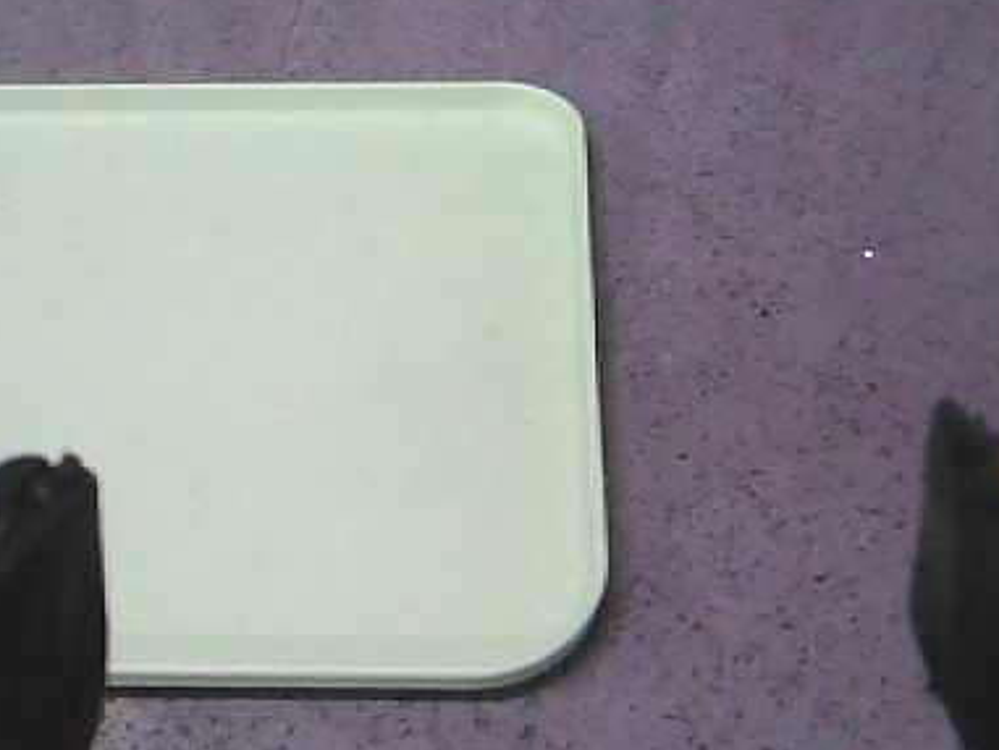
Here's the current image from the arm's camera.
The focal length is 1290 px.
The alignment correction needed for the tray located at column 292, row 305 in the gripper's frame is 6.6 cm left and 11.8 cm down.
